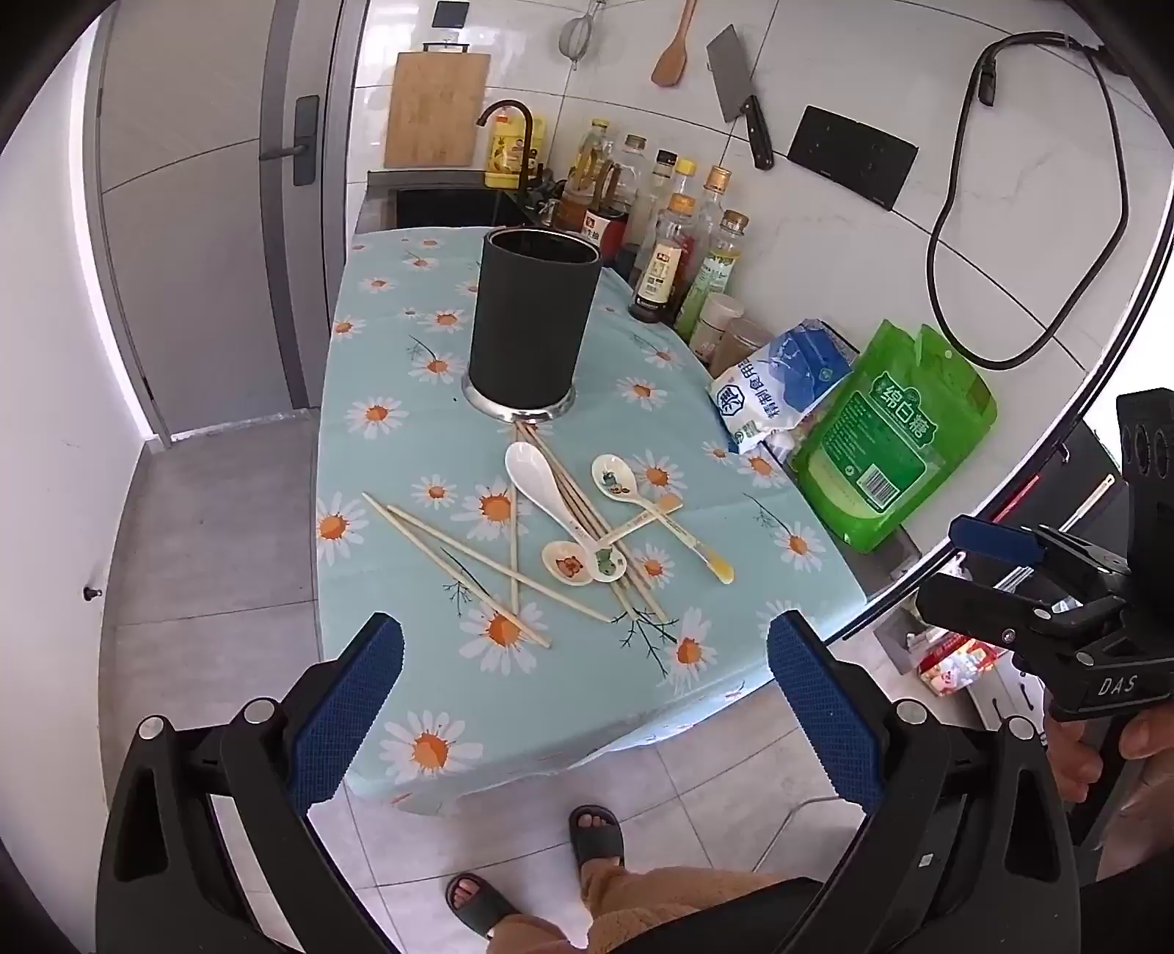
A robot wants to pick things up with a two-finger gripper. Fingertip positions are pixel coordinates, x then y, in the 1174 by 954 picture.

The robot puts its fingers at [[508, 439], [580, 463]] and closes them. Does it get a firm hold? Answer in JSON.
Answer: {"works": false, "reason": "misses"}

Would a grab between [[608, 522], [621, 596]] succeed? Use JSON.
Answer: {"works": true}

